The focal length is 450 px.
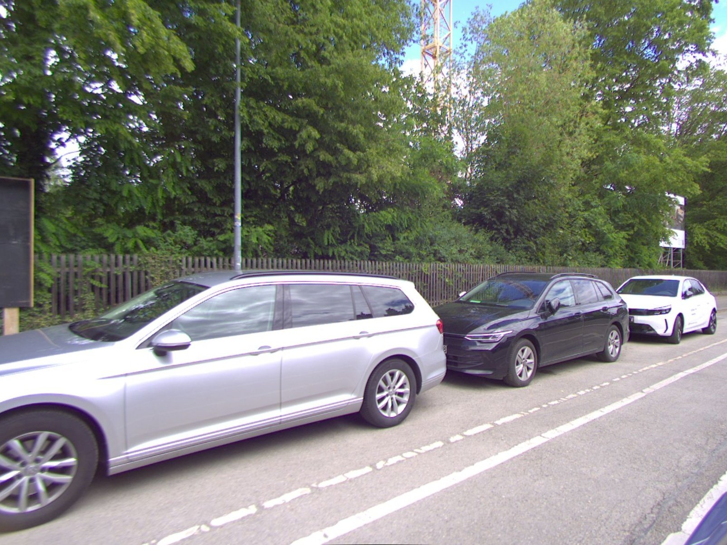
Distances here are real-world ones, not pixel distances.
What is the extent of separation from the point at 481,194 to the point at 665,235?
12.0m

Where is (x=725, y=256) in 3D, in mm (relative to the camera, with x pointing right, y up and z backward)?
(23442, 970, -28368)

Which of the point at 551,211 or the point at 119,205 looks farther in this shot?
the point at 551,211

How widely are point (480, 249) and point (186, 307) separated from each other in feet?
36.2

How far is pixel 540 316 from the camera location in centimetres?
622

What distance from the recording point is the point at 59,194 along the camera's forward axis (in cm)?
776

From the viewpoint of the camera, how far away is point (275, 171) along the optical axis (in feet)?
29.0

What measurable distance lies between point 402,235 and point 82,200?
23.1 feet

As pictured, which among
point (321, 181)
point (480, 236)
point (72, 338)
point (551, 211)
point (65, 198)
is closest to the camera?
point (72, 338)

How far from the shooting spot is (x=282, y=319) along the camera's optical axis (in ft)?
12.2

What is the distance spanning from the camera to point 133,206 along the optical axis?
783 cm

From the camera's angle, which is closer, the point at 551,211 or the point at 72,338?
the point at 72,338

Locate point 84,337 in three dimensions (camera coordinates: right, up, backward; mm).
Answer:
(-2023, -454, -3355)

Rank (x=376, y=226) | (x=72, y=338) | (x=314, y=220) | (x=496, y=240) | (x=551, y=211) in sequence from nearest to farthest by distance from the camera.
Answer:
(x=72, y=338) < (x=314, y=220) < (x=376, y=226) < (x=496, y=240) < (x=551, y=211)

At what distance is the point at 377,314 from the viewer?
14.3 ft

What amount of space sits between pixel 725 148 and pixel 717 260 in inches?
276

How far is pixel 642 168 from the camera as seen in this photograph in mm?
21188

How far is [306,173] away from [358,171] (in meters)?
1.07

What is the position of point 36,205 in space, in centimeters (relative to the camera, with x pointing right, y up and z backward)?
(-519, 102, -734)

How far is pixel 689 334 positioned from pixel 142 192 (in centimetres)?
1227

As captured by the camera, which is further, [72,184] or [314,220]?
[314,220]

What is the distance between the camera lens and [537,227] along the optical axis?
48.4 feet

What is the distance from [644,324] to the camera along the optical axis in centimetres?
957
